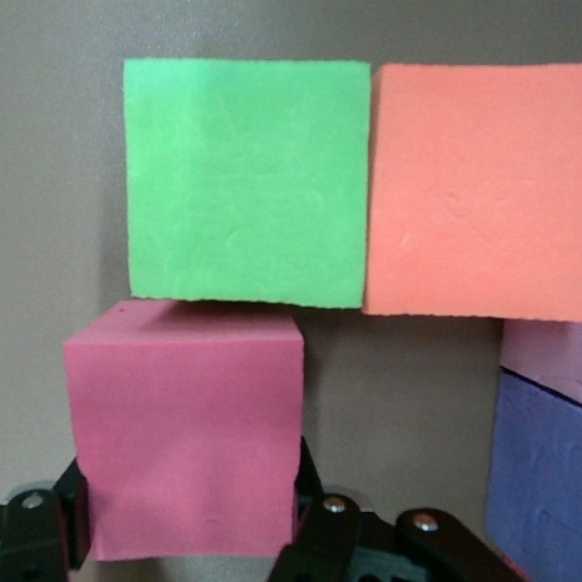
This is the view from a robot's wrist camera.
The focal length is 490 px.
Operator: The green block seen at <249, 178>: how wide? Answer in a sentence.
Robot: To grasp the green block seen at <249, 178>, the gripper must open about 58 millimeters.
Operator: At what distance from the camera does the red block seen at <188, 428> appear? Answer in a sentence.
Robot: Looking through the camera, the red block seen at <188, 428> is about 120 millimeters away.
